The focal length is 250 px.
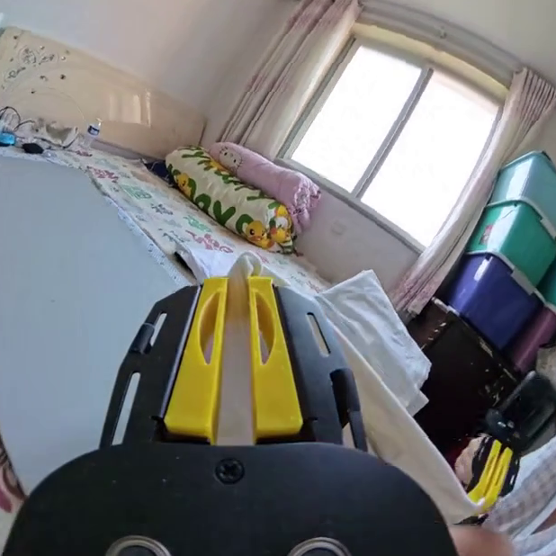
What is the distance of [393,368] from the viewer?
549 mm

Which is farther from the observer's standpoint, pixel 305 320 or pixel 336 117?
pixel 336 117

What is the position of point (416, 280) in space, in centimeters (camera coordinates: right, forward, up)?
(88.0, 150.0, -1.7)

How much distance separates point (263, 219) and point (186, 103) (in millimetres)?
1544

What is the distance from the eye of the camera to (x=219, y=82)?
6.482ft

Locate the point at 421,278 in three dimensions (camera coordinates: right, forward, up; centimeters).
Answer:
(90.6, 147.6, -0.6)

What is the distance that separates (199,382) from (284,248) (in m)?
1.634

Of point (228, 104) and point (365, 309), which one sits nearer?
point (365, 309)

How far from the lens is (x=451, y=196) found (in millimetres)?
1659

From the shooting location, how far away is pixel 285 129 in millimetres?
1943

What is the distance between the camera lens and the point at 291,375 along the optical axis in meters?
0.076

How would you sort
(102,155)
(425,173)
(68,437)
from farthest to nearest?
(425,173) > (102,155) > (68,437)

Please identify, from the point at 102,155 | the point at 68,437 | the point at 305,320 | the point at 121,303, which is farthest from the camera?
the point at 102,155

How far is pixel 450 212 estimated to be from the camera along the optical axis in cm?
159.6

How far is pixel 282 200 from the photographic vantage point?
150.8cm

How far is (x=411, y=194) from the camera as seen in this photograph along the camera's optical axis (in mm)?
1797

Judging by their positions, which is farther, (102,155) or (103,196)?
(102,155)

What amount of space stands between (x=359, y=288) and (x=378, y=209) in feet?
4.872

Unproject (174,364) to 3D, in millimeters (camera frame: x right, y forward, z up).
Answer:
(-32, 73, -28)

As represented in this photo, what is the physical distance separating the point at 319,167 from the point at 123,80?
1.751 metres

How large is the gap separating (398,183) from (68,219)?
209.8 centimetres

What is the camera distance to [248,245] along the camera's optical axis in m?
1.362

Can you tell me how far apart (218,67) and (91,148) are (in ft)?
4.859
